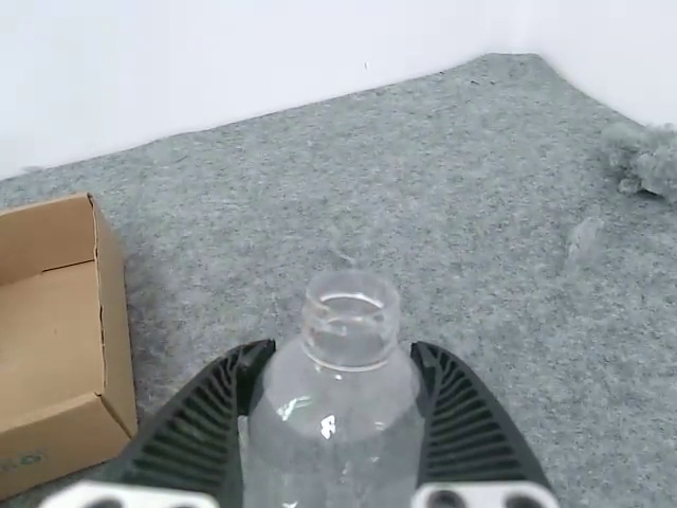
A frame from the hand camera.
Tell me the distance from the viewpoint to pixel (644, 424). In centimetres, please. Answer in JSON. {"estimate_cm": 25.9}
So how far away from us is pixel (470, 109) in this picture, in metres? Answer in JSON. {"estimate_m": 0.497}
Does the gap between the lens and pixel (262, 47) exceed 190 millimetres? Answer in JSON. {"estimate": true}
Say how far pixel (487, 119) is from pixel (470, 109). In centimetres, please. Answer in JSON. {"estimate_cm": 2.3}
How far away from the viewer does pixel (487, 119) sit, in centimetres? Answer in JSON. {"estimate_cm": 48.6}
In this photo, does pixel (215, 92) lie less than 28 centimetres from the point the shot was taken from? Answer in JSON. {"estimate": false}
